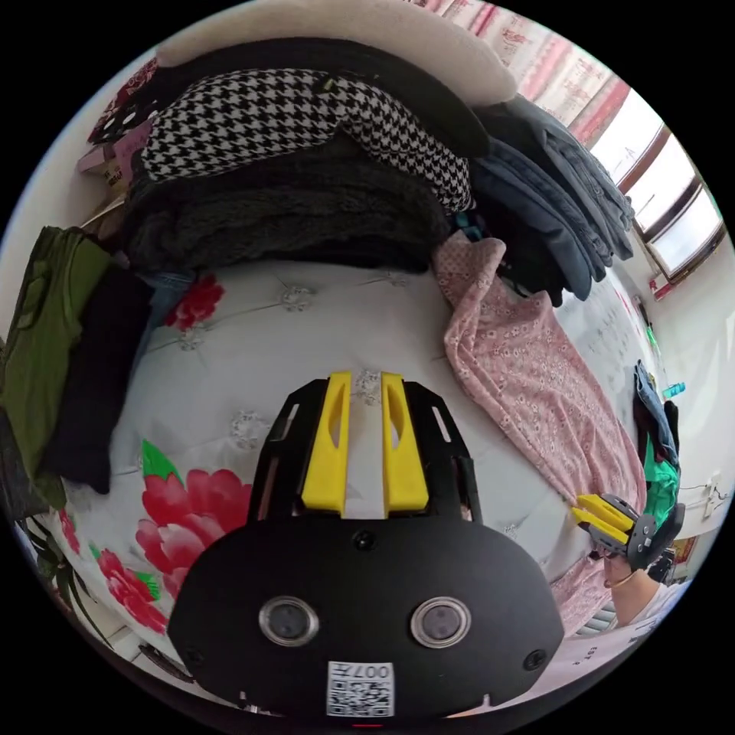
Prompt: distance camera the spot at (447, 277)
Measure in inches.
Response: 10.2 inches

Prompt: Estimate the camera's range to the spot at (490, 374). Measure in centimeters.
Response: 23.5 centimeters

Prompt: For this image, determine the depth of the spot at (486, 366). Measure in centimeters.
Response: 23.8 centimeters

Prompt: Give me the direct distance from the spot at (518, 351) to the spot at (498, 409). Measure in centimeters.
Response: 10.9 centimeters

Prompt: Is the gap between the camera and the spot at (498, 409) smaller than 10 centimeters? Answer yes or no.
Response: no

